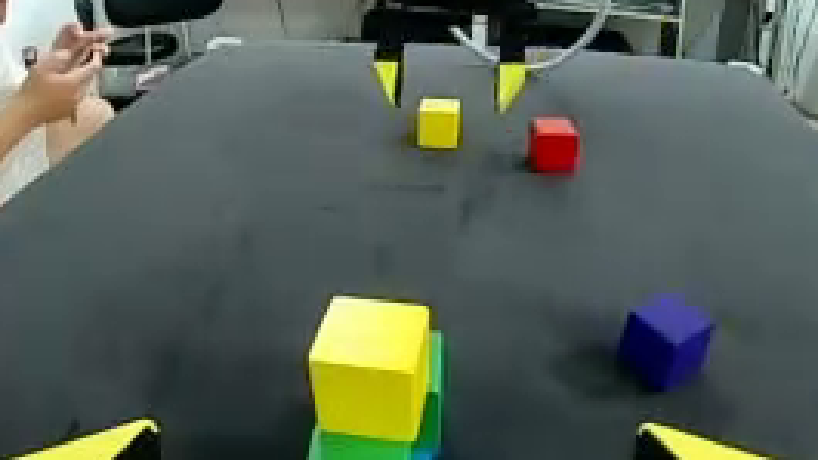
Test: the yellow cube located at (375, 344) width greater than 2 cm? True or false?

true

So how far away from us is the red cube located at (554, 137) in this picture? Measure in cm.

That's 46.4 cm.

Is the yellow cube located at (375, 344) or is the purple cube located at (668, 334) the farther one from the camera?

The purple cube is the farther one.

